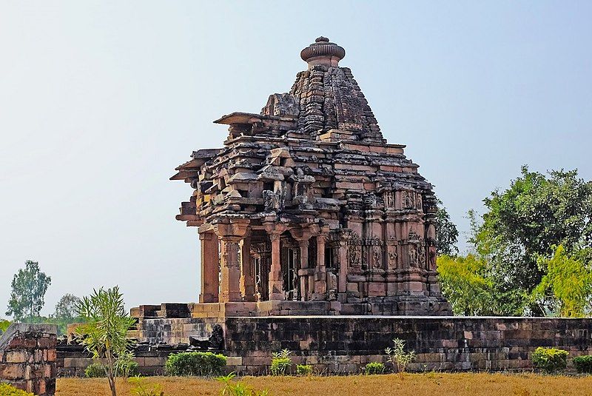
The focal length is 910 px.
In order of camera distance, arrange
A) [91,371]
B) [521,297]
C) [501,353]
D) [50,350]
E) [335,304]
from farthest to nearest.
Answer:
[521,297], [335,304], [501,353], [91,371], [50,350]

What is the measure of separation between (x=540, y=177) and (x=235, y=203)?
74.2 ft

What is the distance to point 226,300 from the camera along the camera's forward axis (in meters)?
26.3

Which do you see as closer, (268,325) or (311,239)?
(268,325)

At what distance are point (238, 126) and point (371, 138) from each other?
15.5 ft

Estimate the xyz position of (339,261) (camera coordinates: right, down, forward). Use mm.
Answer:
(1373, 2018, 28703)

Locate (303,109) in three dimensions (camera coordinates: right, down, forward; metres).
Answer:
(0.28, -3.17, 32.53)

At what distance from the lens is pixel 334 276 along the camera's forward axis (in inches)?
1115

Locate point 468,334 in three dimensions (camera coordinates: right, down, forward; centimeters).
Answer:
(436, 345, 2295)

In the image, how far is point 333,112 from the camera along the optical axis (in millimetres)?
32312

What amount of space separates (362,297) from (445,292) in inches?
607

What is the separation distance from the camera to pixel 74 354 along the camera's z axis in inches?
760

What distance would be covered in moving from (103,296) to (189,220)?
16.4m

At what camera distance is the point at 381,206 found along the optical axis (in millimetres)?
29828

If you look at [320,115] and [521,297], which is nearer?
[320,115]

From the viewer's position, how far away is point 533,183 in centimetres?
4447

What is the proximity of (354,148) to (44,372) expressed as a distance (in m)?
19.3

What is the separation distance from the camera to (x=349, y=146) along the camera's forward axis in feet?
101

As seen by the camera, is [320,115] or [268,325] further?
[320,115]

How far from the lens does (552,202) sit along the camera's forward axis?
41812 mm

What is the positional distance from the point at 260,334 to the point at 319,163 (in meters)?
9.60

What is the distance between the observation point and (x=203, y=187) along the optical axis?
30.5 m

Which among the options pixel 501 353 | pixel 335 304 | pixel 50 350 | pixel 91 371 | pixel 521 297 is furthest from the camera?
pixel 521 297
